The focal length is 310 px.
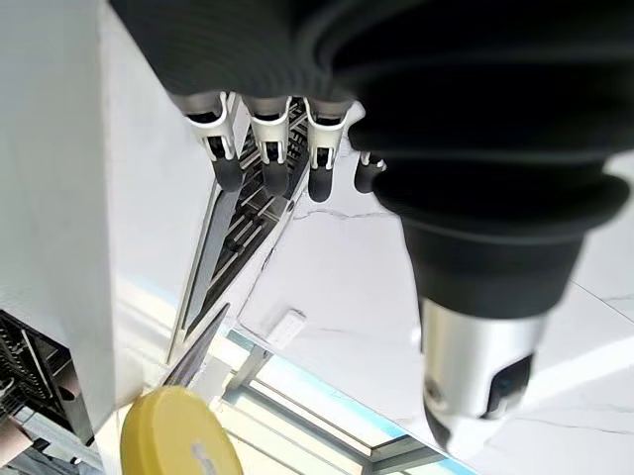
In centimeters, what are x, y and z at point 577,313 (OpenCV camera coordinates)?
(58.5, 13.7, 70.7)

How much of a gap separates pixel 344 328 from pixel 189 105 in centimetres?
99.5

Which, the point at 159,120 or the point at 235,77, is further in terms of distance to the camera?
the point at 159,120

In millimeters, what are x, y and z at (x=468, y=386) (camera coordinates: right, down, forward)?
(32, 29, 67)

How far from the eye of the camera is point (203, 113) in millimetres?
120

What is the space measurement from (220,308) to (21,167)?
0.400m

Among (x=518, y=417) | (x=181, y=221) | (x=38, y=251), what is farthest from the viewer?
(x=518, y=417)

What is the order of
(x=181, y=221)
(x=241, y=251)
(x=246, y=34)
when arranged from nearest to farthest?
(x=246, y=34) → (x=181, y=221) → (x=241, y=251)

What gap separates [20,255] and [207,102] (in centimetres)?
29.7

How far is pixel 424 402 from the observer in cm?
8.6

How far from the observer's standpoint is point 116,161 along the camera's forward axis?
127mm

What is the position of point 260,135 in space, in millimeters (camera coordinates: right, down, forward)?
(-30, -57, 149)

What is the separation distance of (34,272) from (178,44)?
1.086 ft

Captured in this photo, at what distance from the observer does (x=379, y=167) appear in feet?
0.484

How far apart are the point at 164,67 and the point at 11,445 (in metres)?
0.905

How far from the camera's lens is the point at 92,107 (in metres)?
0.112

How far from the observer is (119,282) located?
0.630ft

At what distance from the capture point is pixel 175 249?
231 mm

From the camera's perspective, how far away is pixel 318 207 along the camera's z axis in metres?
0.786

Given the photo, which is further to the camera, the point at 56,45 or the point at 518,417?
the point at 518,417

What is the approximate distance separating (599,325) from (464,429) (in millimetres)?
879

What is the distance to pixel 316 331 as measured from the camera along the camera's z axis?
1.112m

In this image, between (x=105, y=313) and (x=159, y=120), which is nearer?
(x=159, y=120)
